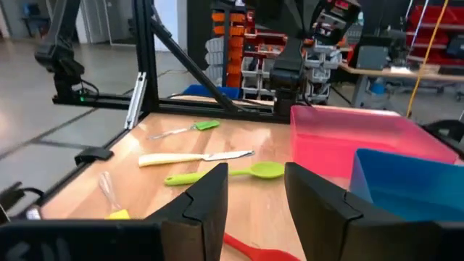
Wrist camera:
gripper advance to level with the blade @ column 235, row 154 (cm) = 31.5
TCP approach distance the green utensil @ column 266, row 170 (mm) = 255
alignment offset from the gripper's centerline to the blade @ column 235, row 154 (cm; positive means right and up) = (-0.5, -14.6)
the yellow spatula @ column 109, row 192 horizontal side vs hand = left
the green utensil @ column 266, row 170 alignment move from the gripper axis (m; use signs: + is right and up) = (0.046, -0.147)
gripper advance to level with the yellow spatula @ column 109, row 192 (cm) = 19.1
